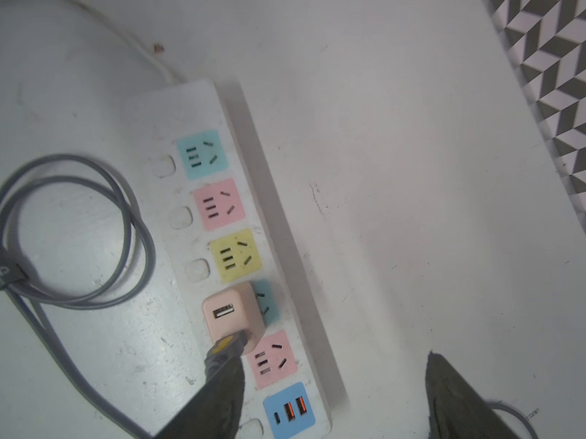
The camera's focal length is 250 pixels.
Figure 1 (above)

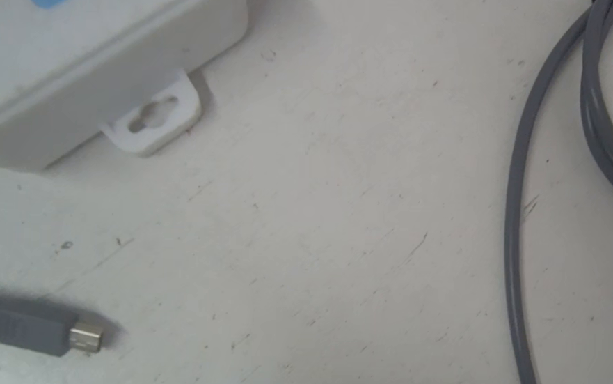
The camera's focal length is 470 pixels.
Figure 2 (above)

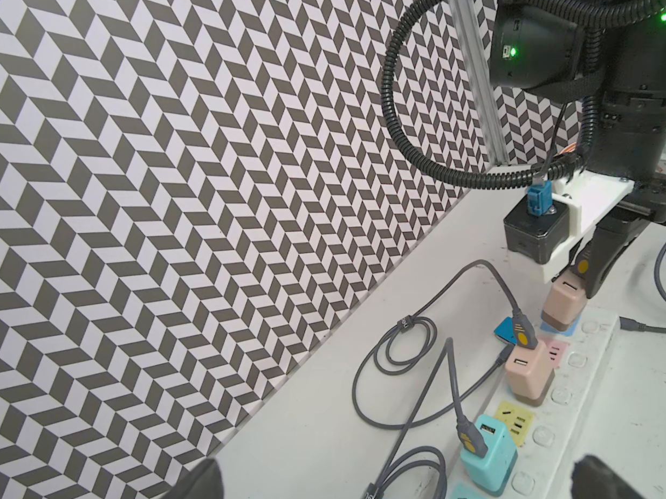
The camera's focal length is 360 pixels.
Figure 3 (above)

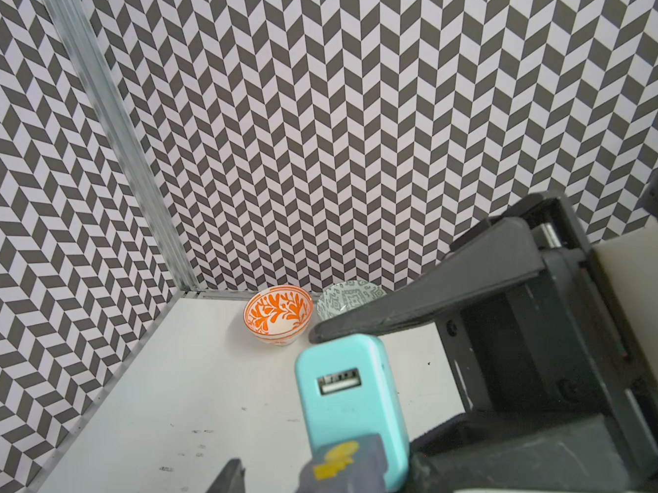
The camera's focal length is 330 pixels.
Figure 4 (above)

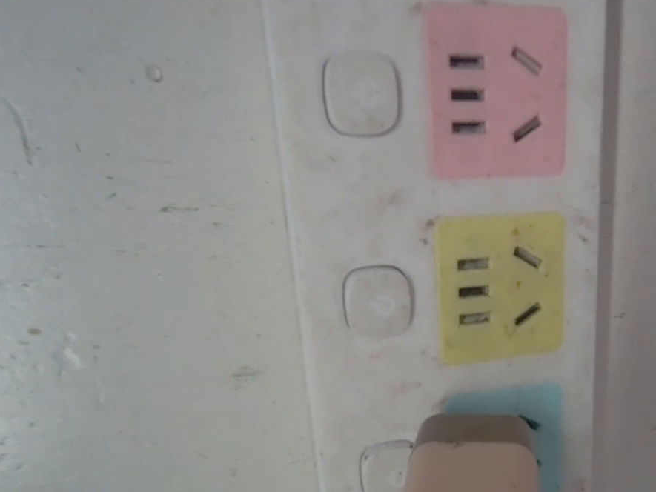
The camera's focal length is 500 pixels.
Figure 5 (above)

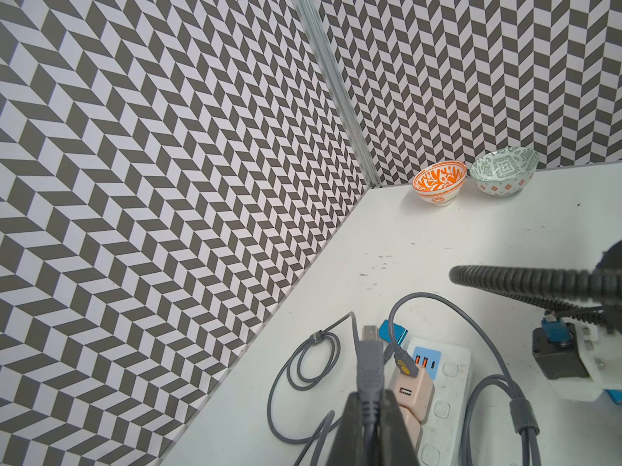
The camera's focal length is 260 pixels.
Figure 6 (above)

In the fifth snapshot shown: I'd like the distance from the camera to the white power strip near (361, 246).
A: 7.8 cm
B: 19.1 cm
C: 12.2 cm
C
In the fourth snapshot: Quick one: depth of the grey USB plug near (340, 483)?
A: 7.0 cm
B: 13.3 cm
A
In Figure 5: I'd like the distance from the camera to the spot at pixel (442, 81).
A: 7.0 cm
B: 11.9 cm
B
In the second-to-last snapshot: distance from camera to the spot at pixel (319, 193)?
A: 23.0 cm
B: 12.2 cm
B
